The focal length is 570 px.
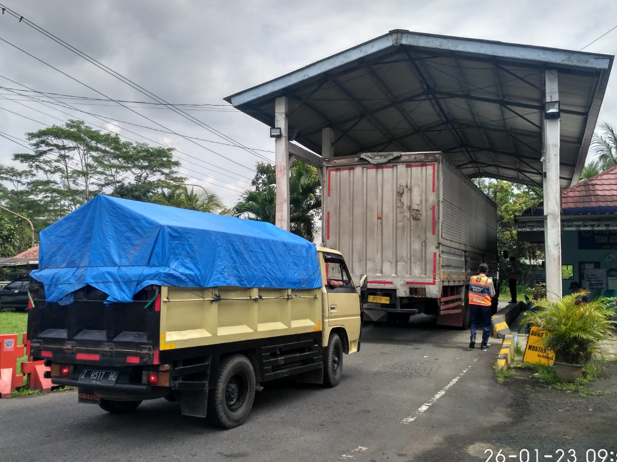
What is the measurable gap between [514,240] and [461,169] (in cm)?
1047

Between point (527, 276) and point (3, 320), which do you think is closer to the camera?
point (3, 320)

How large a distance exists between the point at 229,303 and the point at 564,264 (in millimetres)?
13789

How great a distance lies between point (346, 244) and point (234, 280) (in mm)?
7650

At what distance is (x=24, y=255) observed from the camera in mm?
26662

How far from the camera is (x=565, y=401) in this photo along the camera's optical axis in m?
7.68

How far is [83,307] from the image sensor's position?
5.85 metres

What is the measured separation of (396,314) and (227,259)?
417 inches

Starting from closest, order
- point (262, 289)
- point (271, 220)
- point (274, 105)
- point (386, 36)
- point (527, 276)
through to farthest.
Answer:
point (262, 289)
point (386, 36)
point (274, 105)
point (271, 220)
point (527, 276)

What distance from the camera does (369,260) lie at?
530 inches

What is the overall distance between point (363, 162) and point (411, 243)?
2.25 m

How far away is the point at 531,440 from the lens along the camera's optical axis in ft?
19.5

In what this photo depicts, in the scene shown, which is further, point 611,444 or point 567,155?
point 567,155

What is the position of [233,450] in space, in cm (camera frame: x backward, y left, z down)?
(-549, 72, 212)

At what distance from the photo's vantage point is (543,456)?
17.8ft

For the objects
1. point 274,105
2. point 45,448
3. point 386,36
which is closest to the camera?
point 45,448

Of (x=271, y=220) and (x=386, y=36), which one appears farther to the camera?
(x=271, y=220)

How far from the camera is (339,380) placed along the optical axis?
8807 mm

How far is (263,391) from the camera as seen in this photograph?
8.32 metres

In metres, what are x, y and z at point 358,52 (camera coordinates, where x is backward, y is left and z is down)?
(-13.36, -1.19, -4.24)

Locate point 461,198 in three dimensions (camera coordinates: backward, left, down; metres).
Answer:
(-16.03, -4.34, -0.93)

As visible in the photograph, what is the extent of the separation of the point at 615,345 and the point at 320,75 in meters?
9.02

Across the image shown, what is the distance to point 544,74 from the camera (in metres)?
13.2
